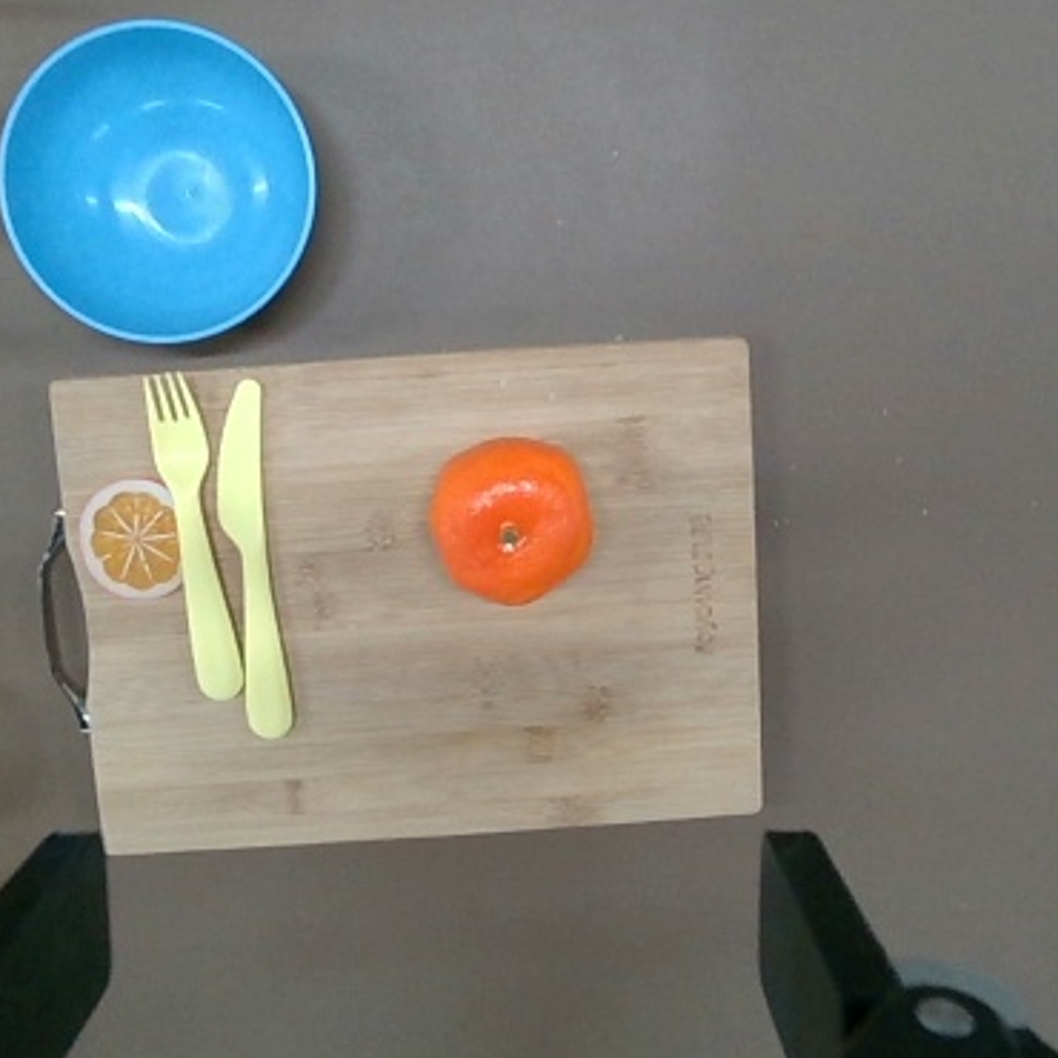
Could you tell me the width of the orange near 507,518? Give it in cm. 6.8 cm.
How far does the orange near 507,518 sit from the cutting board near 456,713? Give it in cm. 12.5 cm.
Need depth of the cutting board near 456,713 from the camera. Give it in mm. 543 mm.
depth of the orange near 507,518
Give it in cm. 47.3 cm.
